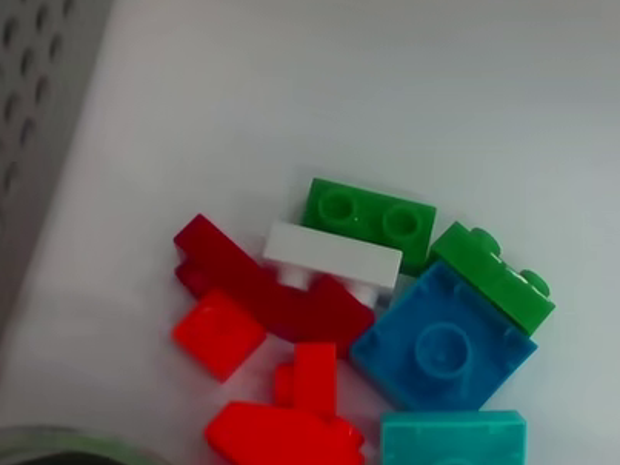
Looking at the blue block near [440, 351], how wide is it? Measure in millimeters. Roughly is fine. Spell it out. Thirty-three millimetres.
